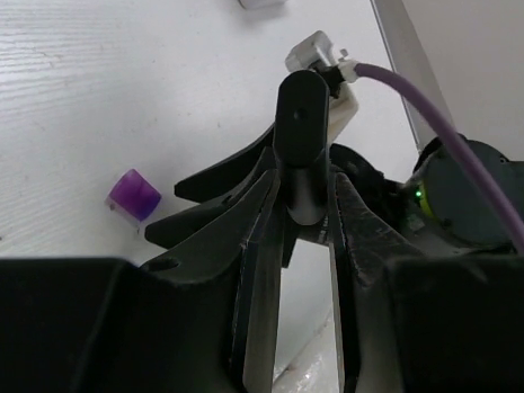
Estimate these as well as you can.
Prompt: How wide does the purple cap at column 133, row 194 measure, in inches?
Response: Approximately 1.3 inches.

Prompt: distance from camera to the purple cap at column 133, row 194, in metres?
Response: Approximately 0.321 metres.

